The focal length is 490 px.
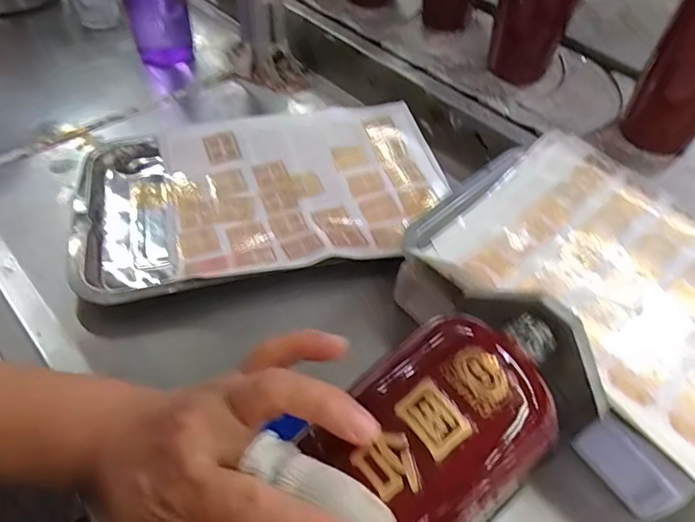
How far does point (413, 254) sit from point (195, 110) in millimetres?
372

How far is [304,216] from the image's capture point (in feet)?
1.54

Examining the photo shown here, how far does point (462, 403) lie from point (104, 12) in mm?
691

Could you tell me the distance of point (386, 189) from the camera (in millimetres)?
483

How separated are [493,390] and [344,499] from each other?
77mm

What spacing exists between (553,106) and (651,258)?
0.25 meters

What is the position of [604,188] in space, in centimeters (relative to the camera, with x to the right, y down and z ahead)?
(22.3, -6.3, 42.6)

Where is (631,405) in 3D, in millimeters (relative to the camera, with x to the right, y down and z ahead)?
(173, 88, 299)

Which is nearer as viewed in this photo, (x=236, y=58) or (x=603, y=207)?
(x=603, y=207)

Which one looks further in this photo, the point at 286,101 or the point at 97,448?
the point at 286,101

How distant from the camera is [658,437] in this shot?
0.947 feet

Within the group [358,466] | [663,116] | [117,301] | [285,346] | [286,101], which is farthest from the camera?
[286,101]

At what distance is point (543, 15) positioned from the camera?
52.6 centimetres

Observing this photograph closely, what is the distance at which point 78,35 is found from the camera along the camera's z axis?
624 millimetres

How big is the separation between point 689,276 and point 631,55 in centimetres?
40.1

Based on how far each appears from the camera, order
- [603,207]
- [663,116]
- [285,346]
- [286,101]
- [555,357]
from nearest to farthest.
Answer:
[285,346]
[555,357]
[603,207]
[663,116]
[286,101]

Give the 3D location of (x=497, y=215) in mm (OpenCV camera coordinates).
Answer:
(124, -38, 407)

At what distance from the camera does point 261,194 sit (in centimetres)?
47.8

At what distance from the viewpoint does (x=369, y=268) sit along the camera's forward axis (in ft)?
1.35

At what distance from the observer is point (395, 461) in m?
0.20

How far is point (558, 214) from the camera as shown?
41.1cm

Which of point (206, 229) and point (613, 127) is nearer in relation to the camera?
point (206, 229)

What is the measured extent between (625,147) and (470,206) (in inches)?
9.16
